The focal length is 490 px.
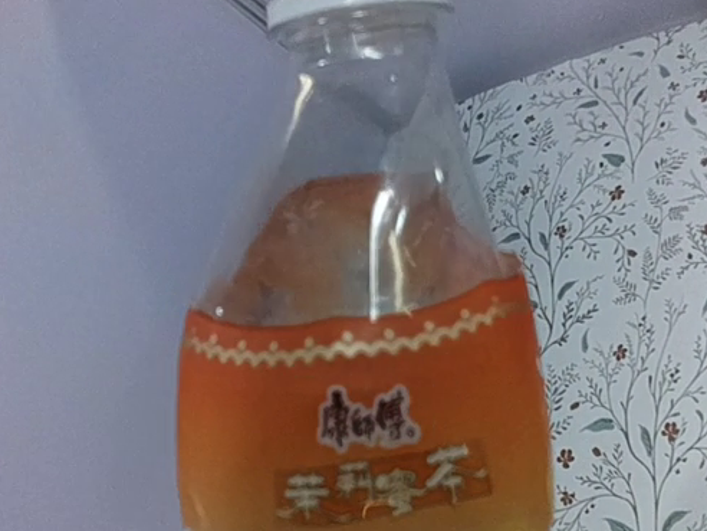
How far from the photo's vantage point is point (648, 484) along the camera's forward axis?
306 mm

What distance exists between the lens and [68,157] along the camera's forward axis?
56.3cm

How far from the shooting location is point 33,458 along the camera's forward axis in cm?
47.9

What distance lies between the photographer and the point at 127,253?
0.603m

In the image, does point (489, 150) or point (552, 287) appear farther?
point (489, 150)

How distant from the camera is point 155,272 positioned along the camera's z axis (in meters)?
0.626

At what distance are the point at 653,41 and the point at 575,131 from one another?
17.9cm

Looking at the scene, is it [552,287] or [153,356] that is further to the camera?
[153,356]

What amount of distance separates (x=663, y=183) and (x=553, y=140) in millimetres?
178

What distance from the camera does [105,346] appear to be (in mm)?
566

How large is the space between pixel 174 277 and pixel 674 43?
732mm

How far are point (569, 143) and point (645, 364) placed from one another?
304 mm

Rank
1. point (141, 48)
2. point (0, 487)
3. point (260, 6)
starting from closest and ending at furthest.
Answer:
point (0, 487) < point (141, 48) < point (260, 6)

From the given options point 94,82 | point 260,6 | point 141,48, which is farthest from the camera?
point 260,6

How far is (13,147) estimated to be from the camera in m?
0.513

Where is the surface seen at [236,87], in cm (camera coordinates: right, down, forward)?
(-19.1, -28.9, 74.6)

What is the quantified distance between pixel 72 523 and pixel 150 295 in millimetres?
318

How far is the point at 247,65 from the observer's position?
0.765m

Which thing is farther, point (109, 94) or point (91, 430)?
point (109, 94)

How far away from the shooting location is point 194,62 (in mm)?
701

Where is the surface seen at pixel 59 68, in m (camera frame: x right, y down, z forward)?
(-0.407, -0.274, 0.560)

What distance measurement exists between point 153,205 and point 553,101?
1.857 ft

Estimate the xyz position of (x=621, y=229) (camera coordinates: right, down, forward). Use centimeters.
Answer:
(26.8, -3.9, 44.1)
